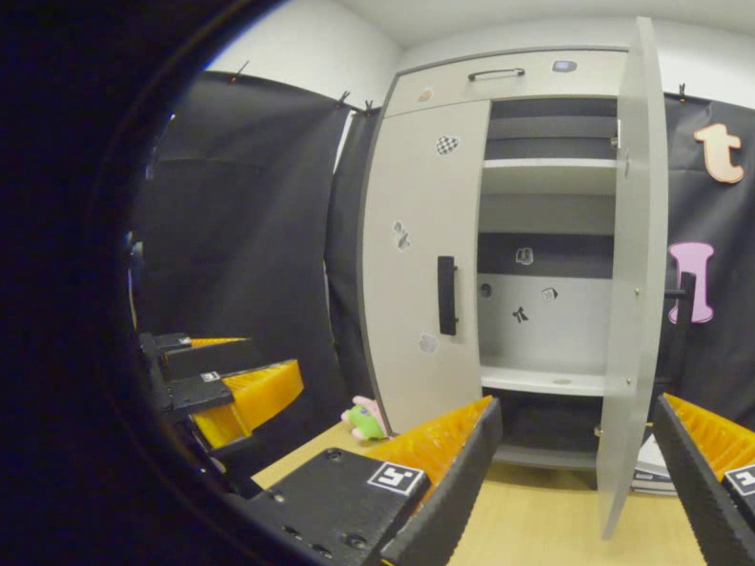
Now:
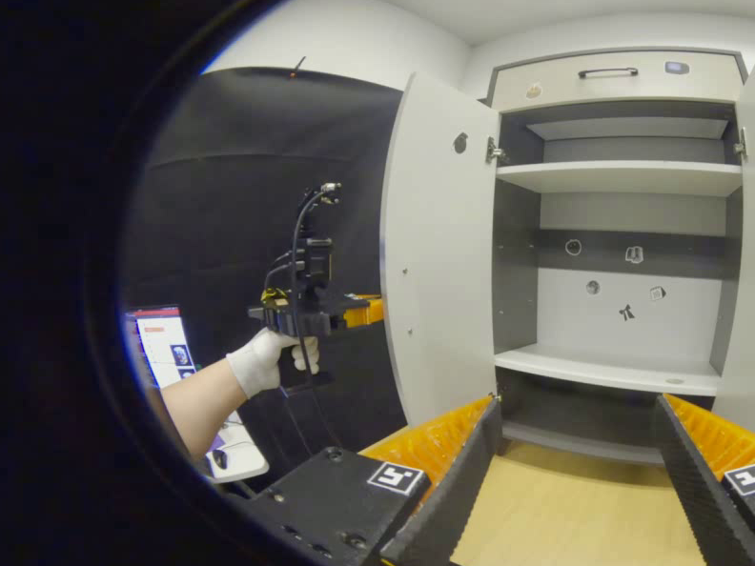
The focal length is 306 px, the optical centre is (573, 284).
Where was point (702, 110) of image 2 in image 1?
[589, 107]
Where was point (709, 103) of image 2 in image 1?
[594, 99]
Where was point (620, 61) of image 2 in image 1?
[511, 62]
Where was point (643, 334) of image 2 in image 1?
[536, 336]
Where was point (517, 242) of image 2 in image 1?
hidden
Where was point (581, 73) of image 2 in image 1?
[471, 76]
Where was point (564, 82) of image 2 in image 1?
[455, 85]
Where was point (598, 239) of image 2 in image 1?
[488, 241]
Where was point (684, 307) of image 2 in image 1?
[576, 307]
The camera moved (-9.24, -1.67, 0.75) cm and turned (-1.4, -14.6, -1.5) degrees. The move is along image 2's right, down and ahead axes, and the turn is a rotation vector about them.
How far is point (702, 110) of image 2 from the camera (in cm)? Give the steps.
Same point in image 1: (589, 107)
Lens distortion: too large to triangulate
Depth by eye ≈ 48.8 cm
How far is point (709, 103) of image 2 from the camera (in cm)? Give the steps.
Same point in image 1: (594, 99)
Lens distortion: too large to triangulate
Depth by eye ≈ 44.8 cm
